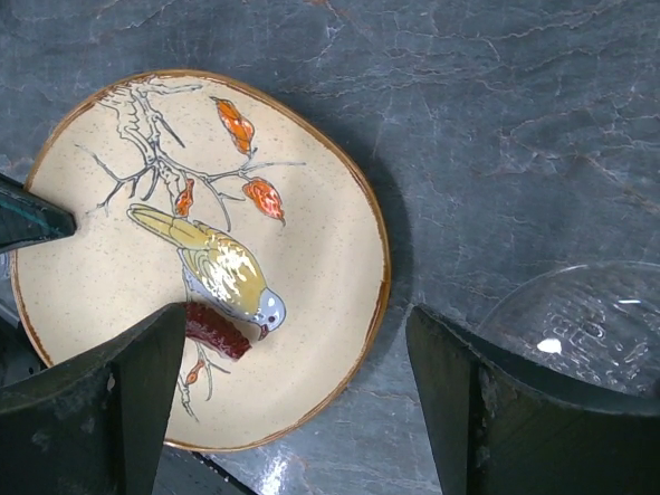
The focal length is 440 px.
Question: Is the bird-pattern plate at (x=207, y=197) positioned to the left or right of the gripper in this frame?
Answer: Easy: left.

Question: What is the distance between the camera and the bird-pattern plate?
Answer: It's about 235 millimetres away.

